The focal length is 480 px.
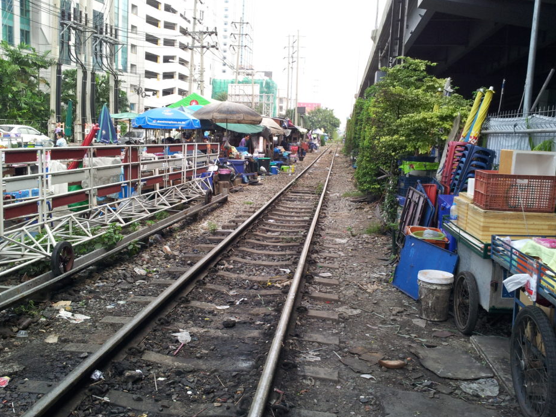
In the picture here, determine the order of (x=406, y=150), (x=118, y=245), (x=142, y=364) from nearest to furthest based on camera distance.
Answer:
(x=142, y=364), (x=118, y=245), (x=406, y=150)

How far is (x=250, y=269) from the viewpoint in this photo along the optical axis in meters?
7.49

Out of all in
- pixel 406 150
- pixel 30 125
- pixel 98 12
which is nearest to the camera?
pixel 406 150

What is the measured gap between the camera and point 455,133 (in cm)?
956

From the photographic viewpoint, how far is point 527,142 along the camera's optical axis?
672cm

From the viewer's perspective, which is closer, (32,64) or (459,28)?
(459,28)

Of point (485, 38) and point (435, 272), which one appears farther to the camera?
point (485, 38)

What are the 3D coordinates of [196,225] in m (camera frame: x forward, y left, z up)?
(10.79, 1.84, -0.39)

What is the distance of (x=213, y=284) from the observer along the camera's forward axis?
263 inches

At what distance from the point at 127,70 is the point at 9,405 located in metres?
60.9

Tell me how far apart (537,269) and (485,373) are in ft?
4.43

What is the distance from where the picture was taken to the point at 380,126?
1257cm

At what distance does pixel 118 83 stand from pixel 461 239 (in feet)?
95.4

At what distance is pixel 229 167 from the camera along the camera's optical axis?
1808cm

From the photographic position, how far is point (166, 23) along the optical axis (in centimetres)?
7092

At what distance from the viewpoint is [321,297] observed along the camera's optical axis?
249 inches

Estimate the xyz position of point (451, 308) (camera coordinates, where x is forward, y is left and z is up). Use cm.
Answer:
(601, -217, -125)

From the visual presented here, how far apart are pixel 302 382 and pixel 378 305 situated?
7.73 ft

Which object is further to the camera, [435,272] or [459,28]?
[459,28]

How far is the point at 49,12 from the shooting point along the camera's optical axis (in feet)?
130

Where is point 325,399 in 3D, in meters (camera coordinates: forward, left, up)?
(3.91, -0.39, -1.55)

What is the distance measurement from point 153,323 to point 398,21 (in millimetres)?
18268

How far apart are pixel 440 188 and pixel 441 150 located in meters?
3.21
